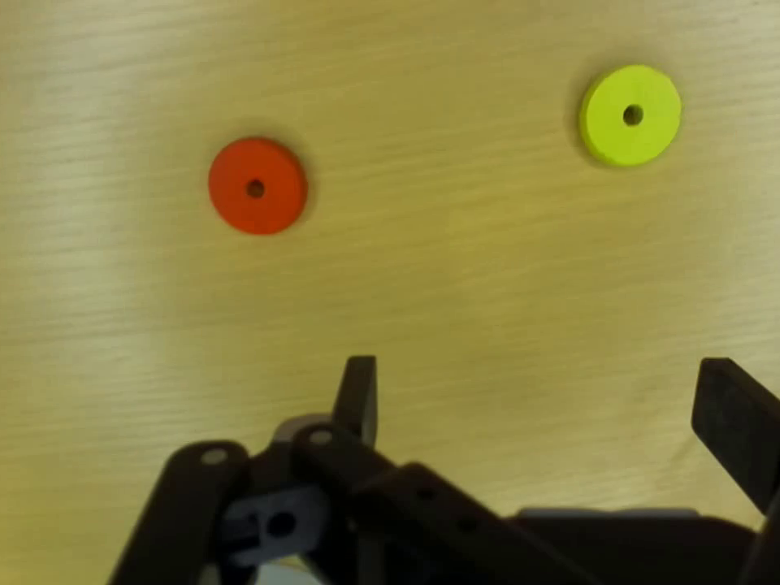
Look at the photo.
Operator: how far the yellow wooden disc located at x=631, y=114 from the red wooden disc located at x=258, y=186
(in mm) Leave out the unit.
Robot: 146
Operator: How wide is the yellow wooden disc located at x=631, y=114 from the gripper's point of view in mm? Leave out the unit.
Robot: 37
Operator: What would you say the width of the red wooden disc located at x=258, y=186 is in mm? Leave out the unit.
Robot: 38
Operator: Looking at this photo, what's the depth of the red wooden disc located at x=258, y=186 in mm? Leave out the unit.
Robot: 234
